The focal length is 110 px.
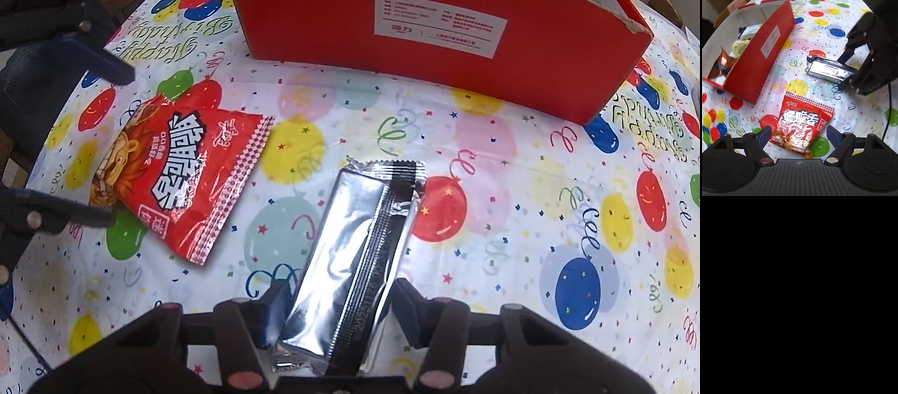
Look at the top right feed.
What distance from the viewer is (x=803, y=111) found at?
0.663 feet

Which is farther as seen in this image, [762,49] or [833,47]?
[833,47]

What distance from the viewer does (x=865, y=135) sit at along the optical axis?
18.8cm

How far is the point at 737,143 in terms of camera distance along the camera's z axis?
0.084 metres

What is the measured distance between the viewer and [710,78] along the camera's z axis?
0.205 m

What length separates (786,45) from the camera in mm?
284

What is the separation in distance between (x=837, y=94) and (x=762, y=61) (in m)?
0.171

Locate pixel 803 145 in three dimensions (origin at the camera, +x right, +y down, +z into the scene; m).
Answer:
(0.006, 0.077, 0.172)

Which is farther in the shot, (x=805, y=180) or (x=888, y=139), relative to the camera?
(x=888, y=139)

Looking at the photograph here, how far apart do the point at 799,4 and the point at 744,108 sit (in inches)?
17.61

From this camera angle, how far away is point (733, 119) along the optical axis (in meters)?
0.247

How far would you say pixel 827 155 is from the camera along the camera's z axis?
0.631 feet

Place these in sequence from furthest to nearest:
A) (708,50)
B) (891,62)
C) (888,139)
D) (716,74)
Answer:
(708,50)
(716,74)
(888,139)
(891,62)

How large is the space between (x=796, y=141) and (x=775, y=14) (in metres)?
0.257

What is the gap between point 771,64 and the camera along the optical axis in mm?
264

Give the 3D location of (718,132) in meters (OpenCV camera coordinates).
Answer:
(-0.227, 0.096, 0.245)

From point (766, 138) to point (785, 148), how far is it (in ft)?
0.240

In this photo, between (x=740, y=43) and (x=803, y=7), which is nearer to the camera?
(x=740, y=43)

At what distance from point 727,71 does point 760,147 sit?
0.204 meters

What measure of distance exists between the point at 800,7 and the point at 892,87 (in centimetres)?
42.6

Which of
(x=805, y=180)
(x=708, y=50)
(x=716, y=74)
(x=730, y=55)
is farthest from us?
(x=730, y=55)

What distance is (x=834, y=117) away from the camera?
21.1cm

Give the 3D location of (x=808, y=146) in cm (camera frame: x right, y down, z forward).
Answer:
(1.3, 7.8, 17.2)
